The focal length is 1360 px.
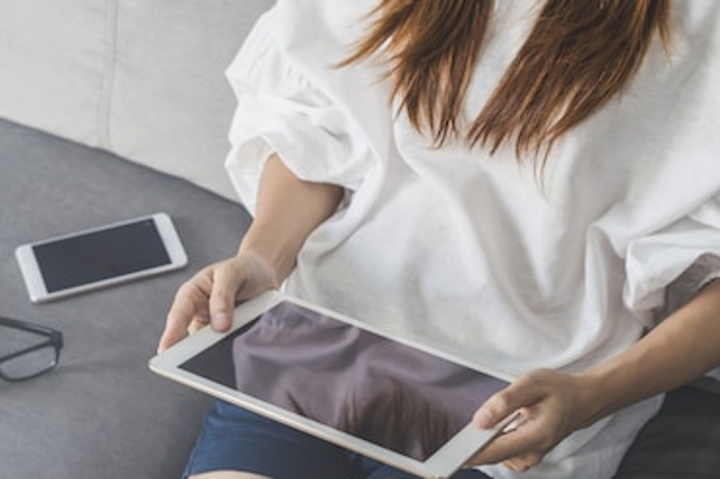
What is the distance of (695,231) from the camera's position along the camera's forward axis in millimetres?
1238

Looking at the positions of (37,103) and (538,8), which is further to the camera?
(37,103)

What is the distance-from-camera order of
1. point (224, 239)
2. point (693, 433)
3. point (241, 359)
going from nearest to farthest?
point (241, 359) < point (693, 433) < point (224, 239)

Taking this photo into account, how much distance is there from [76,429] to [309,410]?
378 mm

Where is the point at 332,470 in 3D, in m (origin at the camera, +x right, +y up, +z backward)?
(-0.03, -0.22, -1.29)

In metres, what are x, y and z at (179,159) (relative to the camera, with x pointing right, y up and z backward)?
(-0.22, 0.10, -1.67)

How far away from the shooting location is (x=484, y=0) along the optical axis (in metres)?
1.28

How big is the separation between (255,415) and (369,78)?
35cm

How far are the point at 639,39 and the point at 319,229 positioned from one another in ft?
1.28

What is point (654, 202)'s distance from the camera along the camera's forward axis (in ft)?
4.07

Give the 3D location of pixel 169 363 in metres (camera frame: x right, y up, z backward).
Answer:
(-0.16, -0.11, -1.16)

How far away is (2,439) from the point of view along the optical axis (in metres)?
1.40

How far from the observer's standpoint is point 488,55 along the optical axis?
1279 millimetres

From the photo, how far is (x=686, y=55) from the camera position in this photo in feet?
3.96

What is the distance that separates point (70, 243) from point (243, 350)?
20.0 inches

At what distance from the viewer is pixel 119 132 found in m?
1.71

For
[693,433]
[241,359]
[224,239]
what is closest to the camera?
[241,359]

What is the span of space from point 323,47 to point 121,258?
41cm

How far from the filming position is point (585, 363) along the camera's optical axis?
4.28 ft

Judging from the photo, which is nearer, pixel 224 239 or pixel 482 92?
pixel 482 92

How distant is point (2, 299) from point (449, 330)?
1.81ft

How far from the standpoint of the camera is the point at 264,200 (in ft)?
4.60
